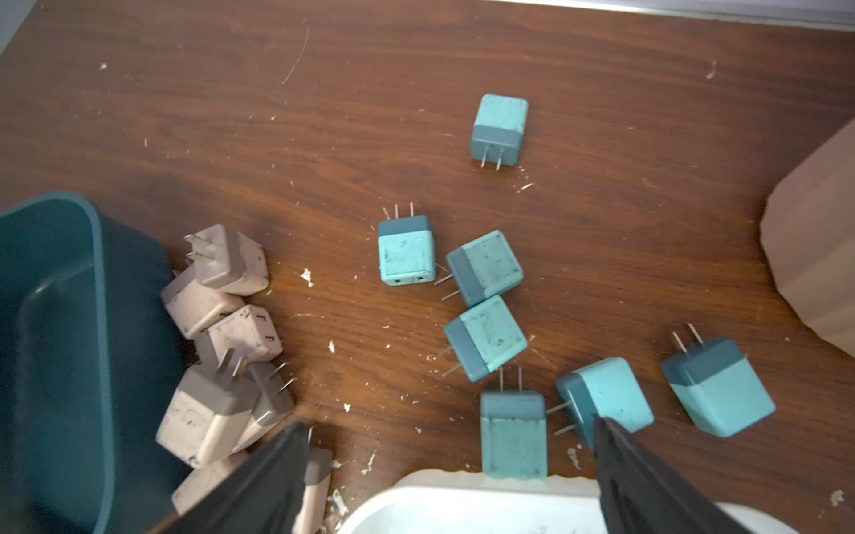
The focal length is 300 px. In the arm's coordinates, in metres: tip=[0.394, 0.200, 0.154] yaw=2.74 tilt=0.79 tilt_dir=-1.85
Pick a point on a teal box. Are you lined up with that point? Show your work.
Teal box: pixel (405, 241)
Going straight down, the gripper lands at: (462, 404)
Offset right in the image ≈ -0.040 m
Offset up in the image ≈ 0.109 m
Image right, in the arm's axes = (cos(yaw), sin(yaw)) = (cos(2.74), sin(2.74)) = (-0.920, 0.391)
Image up, in the arm's axes = (-sin(yaw), cos(yaw)) = (-0.391, -0.920)
Move = offset right × image right + offset up × image up = -0.040 × (-0.920, 0.391) + 0.109 × (-0.391, -0.920) = (-0.006, -0.116) m
Target = tip + move = (0.394, 0.200) + (-0.006, -0.116) = (0.388, 0.084) m
Distance to move = √((-0.006)² + (-0.116)²) = 0.116 m
Lined up (within 0.02 m)? 0.116 ≥ 0.02, so no
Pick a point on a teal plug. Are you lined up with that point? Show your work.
Teal plug: pixel (503, 112)
Going straight down, the gripper lands at: (462, 404)
Offset right in the image ≈ 0.039 m
Offset up in the image ≈ 0.205 m
Image right, in the arm's axes = (cos(yaw), sin(yaw)) = (cos(2.74), sin(2.74)) = (-0.920, 0.391)
Image up, in the arm's axes = (-sin(yaw), cos(yaw)) = (-0.391, -0.920)
Move = offset right × image right + offset up × image up = 0.039 × (-0.920, 0.391) + 0.205 × (-0.391, -0.920) = (-0.116, -0.173) m
Target = tip + move = (0.394, 0.200) + (-0.116, -0.173) = (0.278, 0.027) m
Distance to move = √((-0.116)² + (-0.173)²) = 0.208 m
Lined up (within 0.02 m)? 0.208 ≥ 0.02, so no
